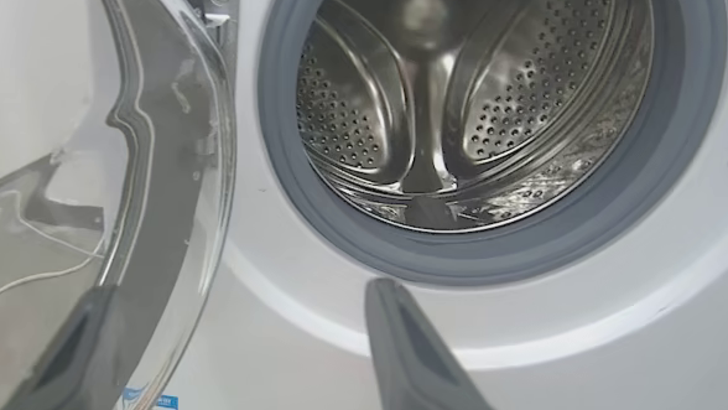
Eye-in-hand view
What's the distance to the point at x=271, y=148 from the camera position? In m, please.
About 0.509 metres.

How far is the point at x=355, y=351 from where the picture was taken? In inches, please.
I'd estimate 22.5 inches.

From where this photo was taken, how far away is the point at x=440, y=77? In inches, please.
Its depth is about 34.4 inches.

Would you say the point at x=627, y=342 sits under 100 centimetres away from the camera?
yes

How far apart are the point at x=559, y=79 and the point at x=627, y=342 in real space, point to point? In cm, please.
It's about 42.6 centimetres.

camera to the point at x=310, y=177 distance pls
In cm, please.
Close to 51.7 centimetres.

